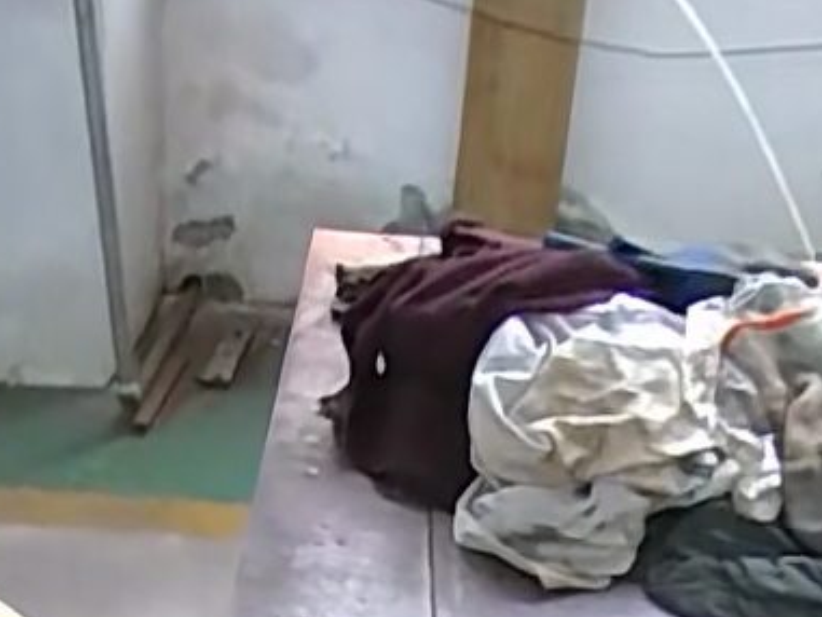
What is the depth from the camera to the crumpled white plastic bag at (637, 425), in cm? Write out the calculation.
Edges: (453, 508), (781, 506)
Physical span across the line of sight: about 19.4 cm
Span in the image = sqrt((781 - 453)^2 + (508 - 506)^2) = 328 px
Focal length: about 1240 px
Depth = focal length * physical span / span in the image = 1240 * 19.4 / 328 = 73.3 cm
